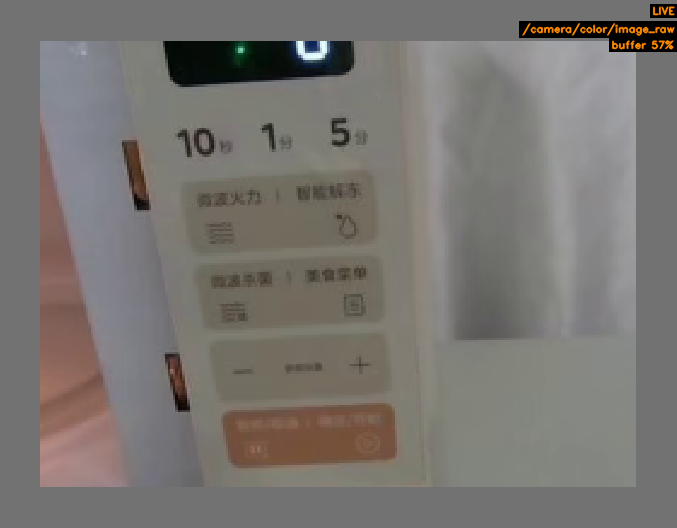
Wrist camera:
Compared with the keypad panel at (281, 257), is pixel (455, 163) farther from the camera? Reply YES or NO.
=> YES.
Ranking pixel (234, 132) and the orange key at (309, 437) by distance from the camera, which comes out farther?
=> The orange key at (309, 437).
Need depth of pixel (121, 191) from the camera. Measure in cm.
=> About 21.4 cm.
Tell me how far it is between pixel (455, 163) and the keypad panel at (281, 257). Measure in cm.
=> About 34.9 cm.
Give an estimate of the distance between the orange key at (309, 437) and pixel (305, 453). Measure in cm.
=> About 0.6 cm.
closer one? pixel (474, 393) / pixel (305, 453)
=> Pixel (305, 453).
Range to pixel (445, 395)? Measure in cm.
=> About 42.3 cm.
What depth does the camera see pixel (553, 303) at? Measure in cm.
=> About 56.0 cm.
